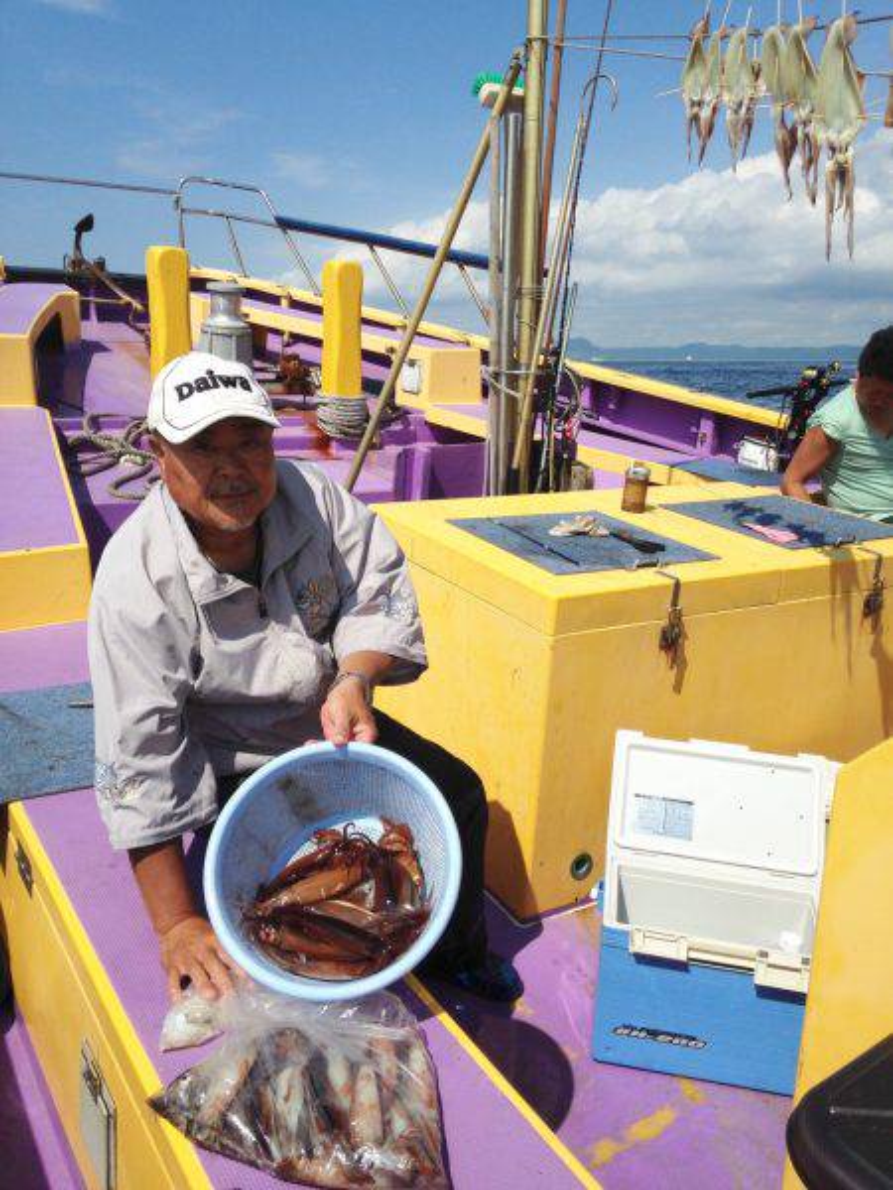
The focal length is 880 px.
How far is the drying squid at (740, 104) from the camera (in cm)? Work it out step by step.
Endpoints: (740, 28), (740, 161)
Physical size: about 35.2 cm
Size in the image = 161 - 28 = 133 px
Distance = focal length * physical size / size in the image = 880 * 35.2 / 133 = 232.9 cm
